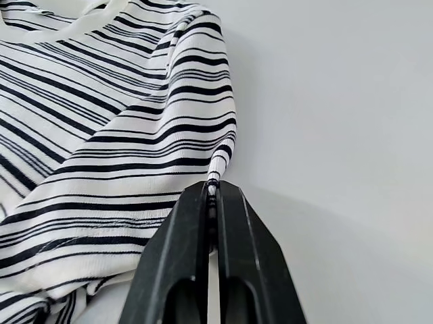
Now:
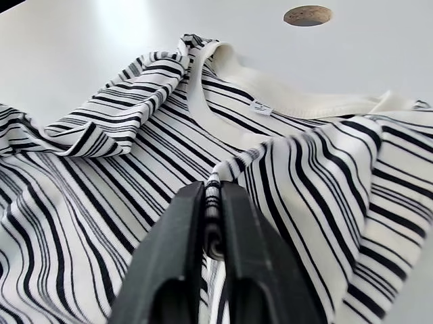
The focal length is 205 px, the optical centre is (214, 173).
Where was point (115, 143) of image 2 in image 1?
out of view
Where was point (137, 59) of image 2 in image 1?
out of view
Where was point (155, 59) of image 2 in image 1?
out of view
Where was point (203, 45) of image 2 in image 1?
out of view
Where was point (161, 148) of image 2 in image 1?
out of view
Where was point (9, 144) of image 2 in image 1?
out of view
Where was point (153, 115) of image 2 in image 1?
out of view
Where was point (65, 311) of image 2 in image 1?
out of view
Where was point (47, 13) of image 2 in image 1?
out of view
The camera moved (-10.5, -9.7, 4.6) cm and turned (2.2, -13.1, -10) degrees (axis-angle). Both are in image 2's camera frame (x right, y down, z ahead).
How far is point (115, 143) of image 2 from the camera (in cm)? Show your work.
In image 1: out of view, so can't triangulate
Depth ≈ 17.4 cm
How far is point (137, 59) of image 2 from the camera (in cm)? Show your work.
In image 1: out of view, so can't triangulate
Depth ≈ 22.6 cm
